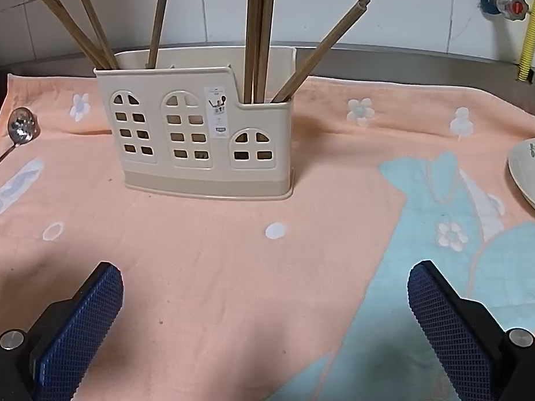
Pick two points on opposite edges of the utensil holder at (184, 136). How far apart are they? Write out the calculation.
Actual span: about 15.5 cm
Edges: (193, 47), (194, 196)
Span in the image = sqrt((194 - 193)^2 + (196 - 47)^2) = 149 px
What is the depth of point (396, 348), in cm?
21.7
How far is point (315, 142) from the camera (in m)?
0.450
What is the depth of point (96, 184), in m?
0.394
